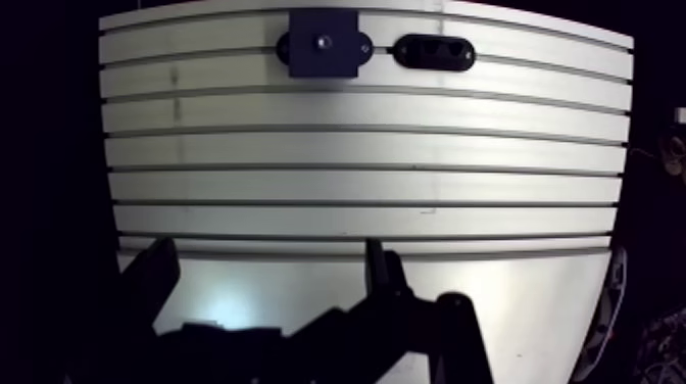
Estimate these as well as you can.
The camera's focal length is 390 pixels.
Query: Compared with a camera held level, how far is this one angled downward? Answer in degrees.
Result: 75
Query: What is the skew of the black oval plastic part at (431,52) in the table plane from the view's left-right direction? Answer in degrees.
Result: 2
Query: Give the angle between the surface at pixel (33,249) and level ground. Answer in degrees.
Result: 0
